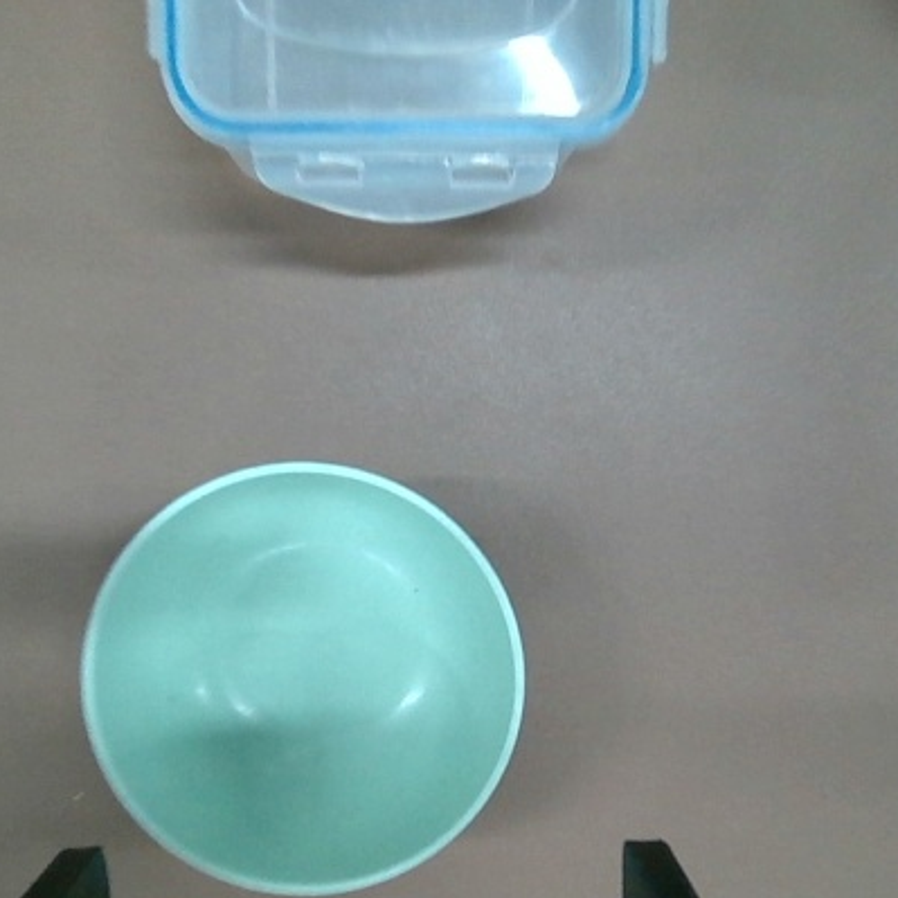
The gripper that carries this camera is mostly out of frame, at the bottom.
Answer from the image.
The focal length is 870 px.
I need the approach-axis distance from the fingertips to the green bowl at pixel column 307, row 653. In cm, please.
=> 14.6 centimeters or so.
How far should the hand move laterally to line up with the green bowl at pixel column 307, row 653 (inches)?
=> Best guess: 1.1 inches left.
